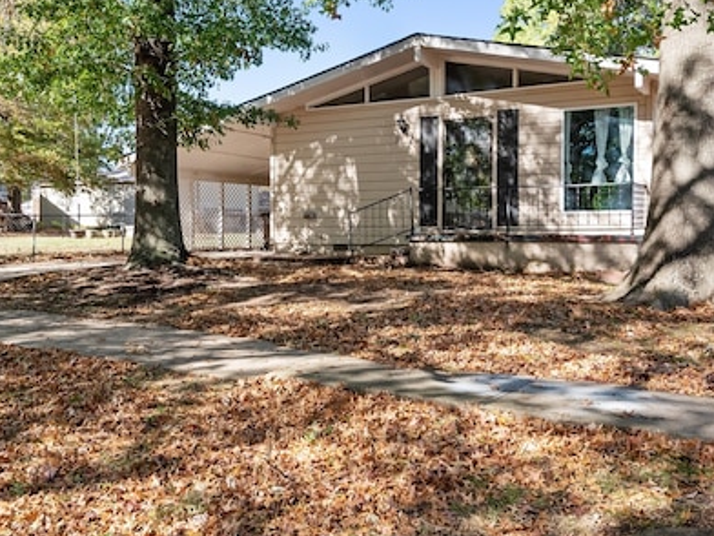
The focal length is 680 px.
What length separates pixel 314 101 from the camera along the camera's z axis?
568 inches

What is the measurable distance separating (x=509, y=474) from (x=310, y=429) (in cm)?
121

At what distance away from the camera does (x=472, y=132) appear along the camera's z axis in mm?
13180

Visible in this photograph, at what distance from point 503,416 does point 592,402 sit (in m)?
0.72

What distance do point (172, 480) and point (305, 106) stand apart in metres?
11.9

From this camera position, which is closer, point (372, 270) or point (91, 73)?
point (91, 73)

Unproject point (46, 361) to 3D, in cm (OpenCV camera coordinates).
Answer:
(-270, 81, 582)

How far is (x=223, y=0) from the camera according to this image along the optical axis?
352 inches

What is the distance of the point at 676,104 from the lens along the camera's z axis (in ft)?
24.8

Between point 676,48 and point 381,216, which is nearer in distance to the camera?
point 676,48

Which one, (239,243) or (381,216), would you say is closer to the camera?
(381,216)

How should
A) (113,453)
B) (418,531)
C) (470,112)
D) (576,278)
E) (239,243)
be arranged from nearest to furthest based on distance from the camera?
1. (418,531)
2. (113,453)
3. (576,278)
4. (470,112)
5. (239,243)

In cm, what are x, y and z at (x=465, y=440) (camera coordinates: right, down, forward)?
(60, 96, 396)

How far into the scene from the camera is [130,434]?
13.7 ft

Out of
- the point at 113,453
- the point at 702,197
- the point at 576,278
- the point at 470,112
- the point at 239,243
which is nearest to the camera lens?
the point at 113,453

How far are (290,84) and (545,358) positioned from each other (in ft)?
32.0

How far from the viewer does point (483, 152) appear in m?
13.1

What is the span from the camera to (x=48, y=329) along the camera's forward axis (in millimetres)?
7141

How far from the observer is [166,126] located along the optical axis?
10193 millimetres

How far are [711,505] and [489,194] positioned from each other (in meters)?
10.2

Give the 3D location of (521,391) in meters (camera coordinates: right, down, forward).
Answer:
(1.12, 0.83, 4.81)

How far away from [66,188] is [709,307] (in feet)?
71.2

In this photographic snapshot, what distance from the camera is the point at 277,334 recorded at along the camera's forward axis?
675 centimetres
